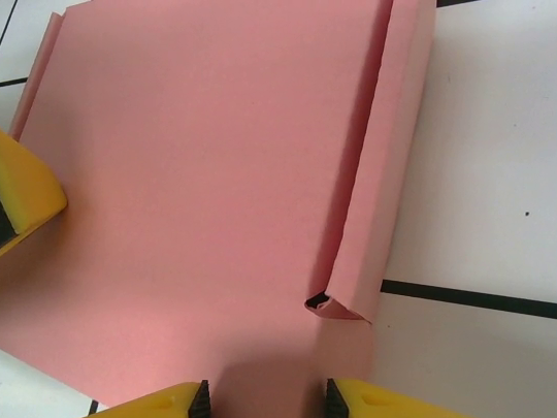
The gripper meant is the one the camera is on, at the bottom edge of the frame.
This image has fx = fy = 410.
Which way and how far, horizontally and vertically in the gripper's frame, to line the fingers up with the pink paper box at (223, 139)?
Left by 1.2 centimetres, up by 5.0 centimetres

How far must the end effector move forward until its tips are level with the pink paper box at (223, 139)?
4.7 centimetres

